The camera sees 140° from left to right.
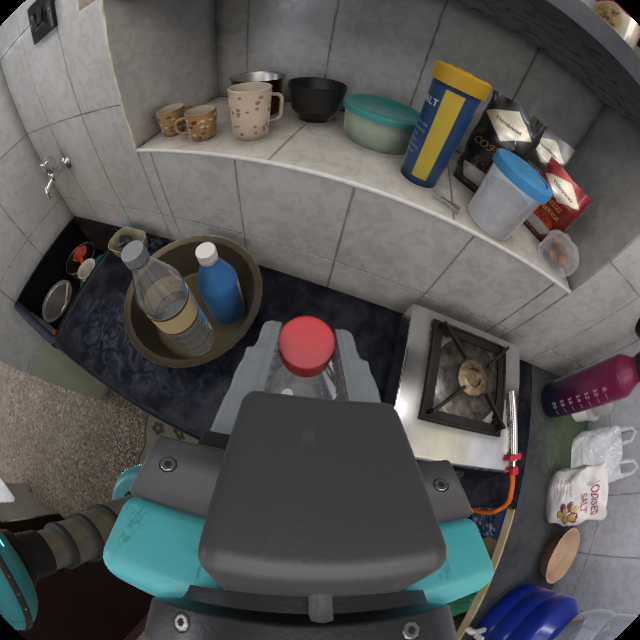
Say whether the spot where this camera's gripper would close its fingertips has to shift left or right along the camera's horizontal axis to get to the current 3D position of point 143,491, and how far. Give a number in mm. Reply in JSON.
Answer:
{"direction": "left", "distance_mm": 30}

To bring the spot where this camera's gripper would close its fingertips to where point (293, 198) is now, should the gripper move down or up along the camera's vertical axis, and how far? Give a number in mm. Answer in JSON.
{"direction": "up", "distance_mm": 213}

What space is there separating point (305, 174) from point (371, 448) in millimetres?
397

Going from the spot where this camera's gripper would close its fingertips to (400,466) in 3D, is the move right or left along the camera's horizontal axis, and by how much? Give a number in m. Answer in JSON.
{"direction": "right", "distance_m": 0.021}

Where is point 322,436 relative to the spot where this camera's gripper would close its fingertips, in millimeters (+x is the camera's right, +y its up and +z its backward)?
(9, -8, 128)

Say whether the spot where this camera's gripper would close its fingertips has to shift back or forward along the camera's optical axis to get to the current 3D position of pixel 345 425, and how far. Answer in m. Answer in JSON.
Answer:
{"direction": "back", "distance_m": 0.125}

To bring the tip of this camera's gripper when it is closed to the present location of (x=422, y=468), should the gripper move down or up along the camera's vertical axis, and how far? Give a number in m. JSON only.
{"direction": "down", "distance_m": 0.028}

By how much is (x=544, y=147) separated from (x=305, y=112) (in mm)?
494

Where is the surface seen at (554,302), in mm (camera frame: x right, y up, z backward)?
(471, 35, -377)

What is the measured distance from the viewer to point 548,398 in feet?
1.688

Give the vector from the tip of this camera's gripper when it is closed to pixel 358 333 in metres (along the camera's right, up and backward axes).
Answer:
(0.092, -0.018, -0.396)

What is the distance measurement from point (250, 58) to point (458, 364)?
32.94 inches

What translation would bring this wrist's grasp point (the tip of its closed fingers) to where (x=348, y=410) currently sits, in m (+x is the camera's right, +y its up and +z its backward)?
(0.014, -0.006, 0.121)

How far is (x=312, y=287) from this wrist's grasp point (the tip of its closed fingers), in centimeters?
44.0

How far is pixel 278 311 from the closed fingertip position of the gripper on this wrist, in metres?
0.405

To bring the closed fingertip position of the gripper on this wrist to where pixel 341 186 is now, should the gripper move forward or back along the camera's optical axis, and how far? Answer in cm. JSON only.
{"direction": "forward", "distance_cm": 18.7}

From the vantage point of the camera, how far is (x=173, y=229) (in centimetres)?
57.2

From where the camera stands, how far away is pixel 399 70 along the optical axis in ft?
1.150

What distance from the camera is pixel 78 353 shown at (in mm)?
448

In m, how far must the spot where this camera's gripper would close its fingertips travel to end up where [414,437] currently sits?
0.343
